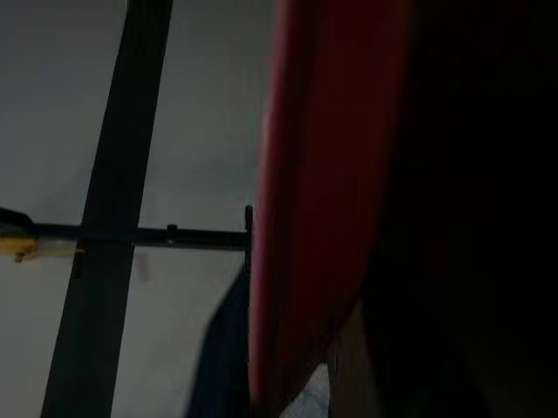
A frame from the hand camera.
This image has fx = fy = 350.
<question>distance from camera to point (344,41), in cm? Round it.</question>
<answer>Close to 8 centimeters.</answer>
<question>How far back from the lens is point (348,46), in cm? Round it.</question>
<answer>That's 8 centimeters.</answer>
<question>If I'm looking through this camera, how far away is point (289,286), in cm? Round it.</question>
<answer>The camera is 8 centimeters from point (289,286).</answer>
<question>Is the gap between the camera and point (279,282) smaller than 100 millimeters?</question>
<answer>Yes.</answer>
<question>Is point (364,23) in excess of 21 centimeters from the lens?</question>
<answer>No.</answer>
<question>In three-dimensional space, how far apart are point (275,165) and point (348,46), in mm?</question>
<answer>The distance is about 39 millimeters.</answer>
